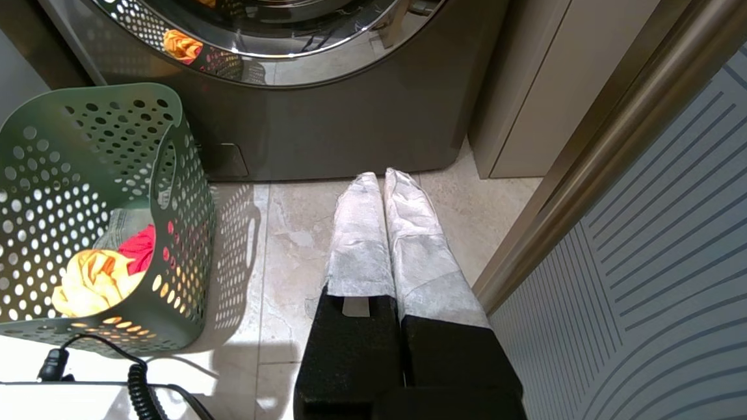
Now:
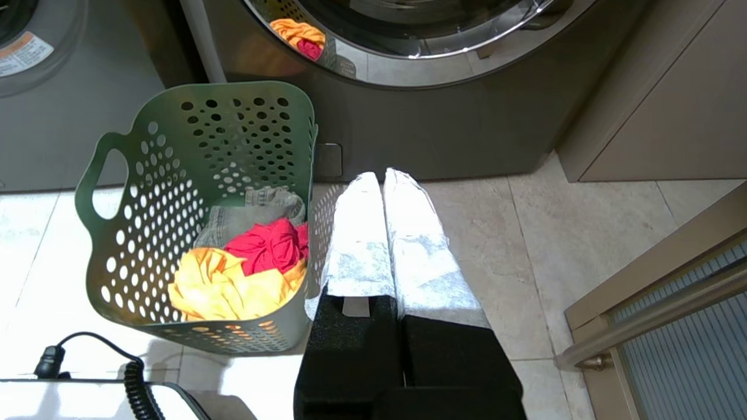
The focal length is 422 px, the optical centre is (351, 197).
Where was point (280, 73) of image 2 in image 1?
[158, 74]
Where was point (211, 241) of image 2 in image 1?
[111, 243]
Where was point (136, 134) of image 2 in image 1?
[5, 139]
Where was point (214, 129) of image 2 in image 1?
[103, 132]
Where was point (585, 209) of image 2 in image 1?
[493, 205]
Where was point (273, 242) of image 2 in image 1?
hidden
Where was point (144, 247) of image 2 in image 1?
[17, 251]
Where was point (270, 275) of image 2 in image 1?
hidden
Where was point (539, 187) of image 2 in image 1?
[450, 184]
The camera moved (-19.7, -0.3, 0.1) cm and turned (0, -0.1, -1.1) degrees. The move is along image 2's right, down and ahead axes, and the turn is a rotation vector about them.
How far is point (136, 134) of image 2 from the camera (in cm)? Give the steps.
Same point in image 1: (5, 139)
Lens distortion: small
Corrected for the turn = (5, 139) rotated by (0, 0.1, 1.1) degrees = (7, 132)
Parallax in x = 7 - 136 = -129 px
Pixels from centre = 7 - 351 = -344 px
Depth = (focal length * move right - pixels from centre * move ahead) / parallax = (422 * (-19.7) - (-344) * 0.1) / (-129) = (-8313.4 - (-34.4)) / (-129) = -8279 / (-129) = 64.2 cm
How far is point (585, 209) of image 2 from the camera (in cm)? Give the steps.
Same point in image 1: (493, 205)
Lens distortion: small
Corrected for the turn = (493, 205) rotated by (0, 0.1, 1.1) degrees = (494, 208)
Parallax in x = 494 - 585 = -91 px
Pixels from centre = 494 - 351 = 143 px
Depth = (focal length * move right - pixels from centre * move ahead) / parallax = (422 * (-19.7) - 143 * 0.1) / (-91) = (-8313.4 - 14.3) / (-91) = -8327.7 / (-91) = 91.5 cm
